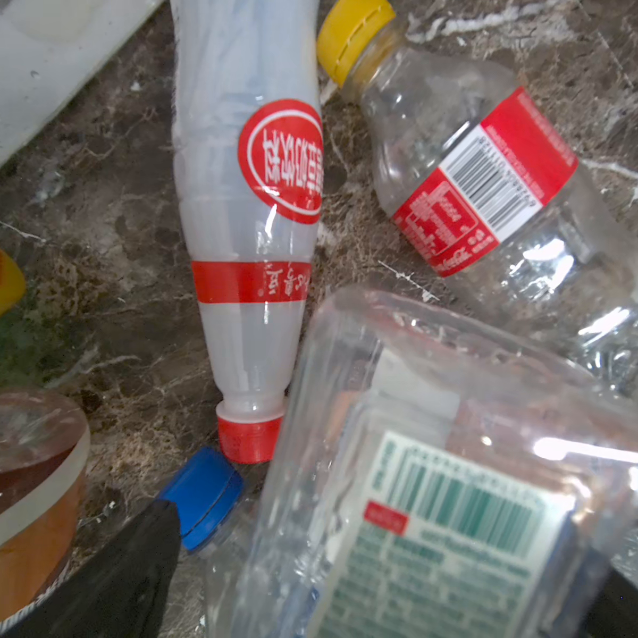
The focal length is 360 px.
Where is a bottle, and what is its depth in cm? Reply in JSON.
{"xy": [248, 142], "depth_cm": 11.3}
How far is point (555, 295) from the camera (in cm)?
12.4
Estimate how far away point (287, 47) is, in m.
0.120
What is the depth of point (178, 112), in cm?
11.9
